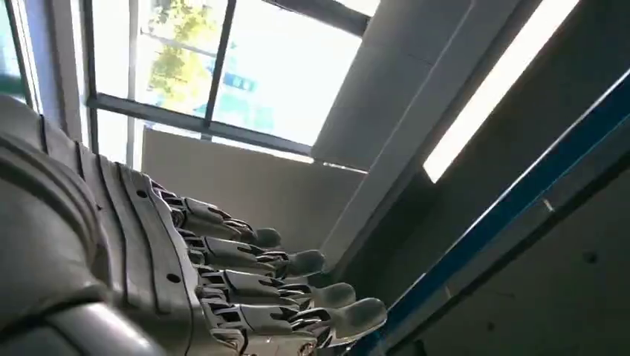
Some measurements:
What's the depth of the point at 368,48 in this frame?
2.80 meters

What's the depth of the point at 610,265 in this frame?
2.06 meters

What's the depth of the point at 449,268 in this frame?
1.94 meters

